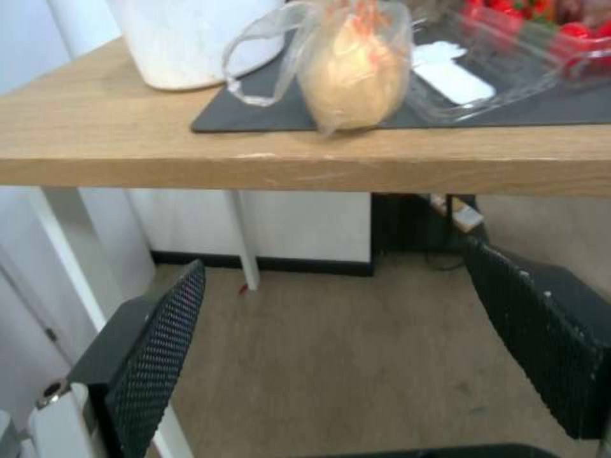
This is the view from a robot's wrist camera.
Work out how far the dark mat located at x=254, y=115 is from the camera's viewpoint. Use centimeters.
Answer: around 28.2 cm
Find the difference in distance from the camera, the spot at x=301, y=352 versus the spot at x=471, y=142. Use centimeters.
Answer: around 72.4 cm
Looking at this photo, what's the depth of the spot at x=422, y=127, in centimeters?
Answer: around 23.0 cm
